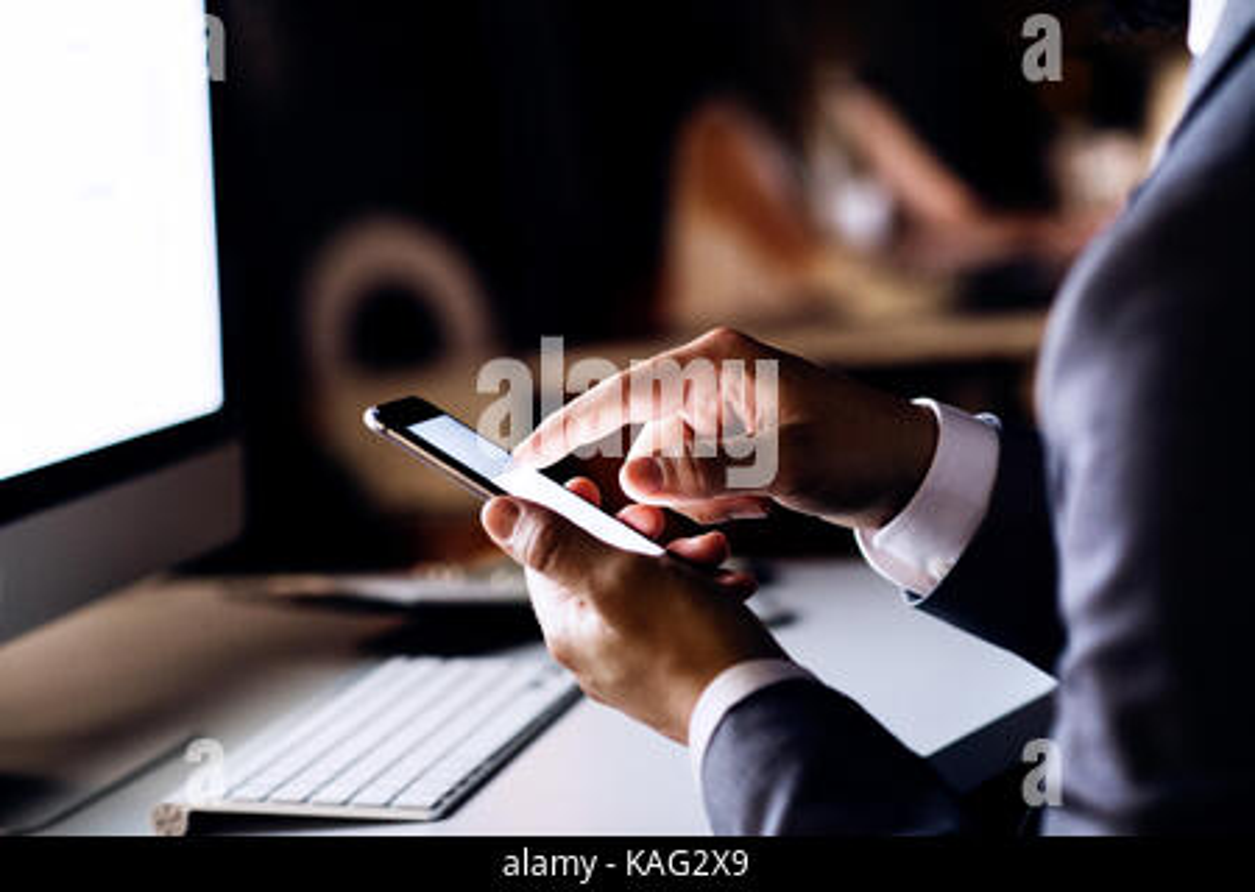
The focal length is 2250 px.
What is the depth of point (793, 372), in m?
0.989
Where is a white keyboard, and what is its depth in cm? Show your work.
Location: (389, 742)
Opposite edges: (154, 820), (573, 681)
Apparent span = √((573 − 154)² + (820 − 681)²) = 441 px
Real span ≈ 19.1 cm
Distance = focal length × real span ÷ apparent span = 2250 × 19.1 ÷ 441 = 97.4 cm
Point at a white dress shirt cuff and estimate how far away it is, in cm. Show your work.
Location: (938, 505)
Opposite edges: (899, 586), (985, 416)
Apparent span = √((985 − 899)² + (586 − 416)²) = 191 px
Real span ≈ 8.6 cm
Distance = focal length × real span ÷ apparent span = 2250 × 8.6 ÷ 191 = 101.3 cm
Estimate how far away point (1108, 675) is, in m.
0.719
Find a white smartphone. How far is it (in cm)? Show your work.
Location: (492, 469)
Opposite edges: (372, 408), (665, 553)
Apparent span = √((665 − 372)² + (553 − 408)²) = 327 px
Real span ≈ 13.9 cm
Distance = focal length × real span ÷ apparent span = 2250 × 13.9 ÷ 327 = 95.6 cm
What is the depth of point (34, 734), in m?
1.035
